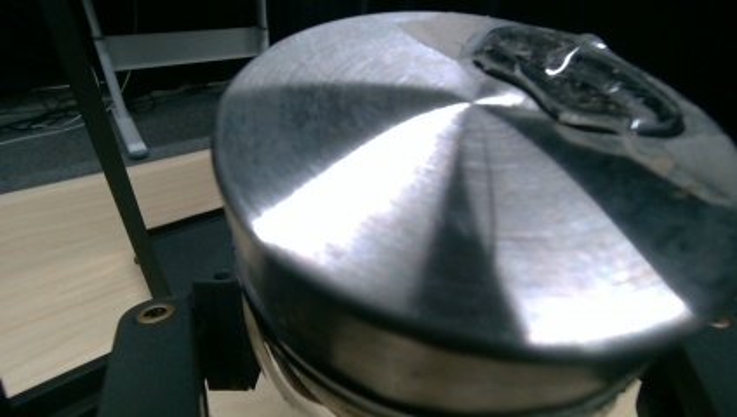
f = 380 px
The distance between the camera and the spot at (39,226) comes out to 0.37 m.
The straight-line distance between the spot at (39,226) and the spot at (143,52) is 1.94 m.
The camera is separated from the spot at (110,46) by 1.81 m.
